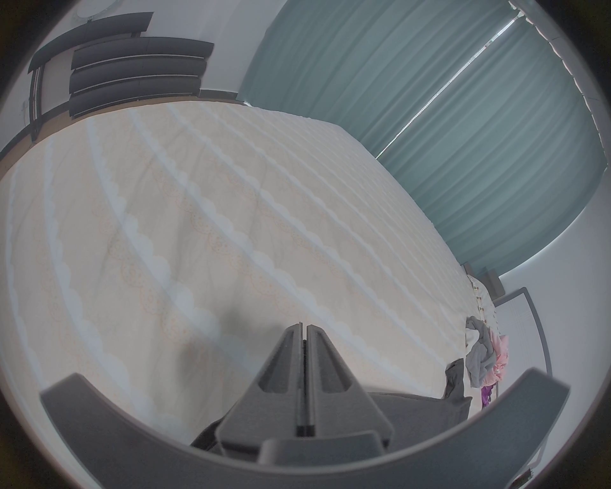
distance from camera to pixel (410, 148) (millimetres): 1000
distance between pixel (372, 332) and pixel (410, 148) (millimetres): 1365
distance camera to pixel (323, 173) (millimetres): 344
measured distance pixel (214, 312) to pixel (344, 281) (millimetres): 153
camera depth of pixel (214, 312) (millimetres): 114
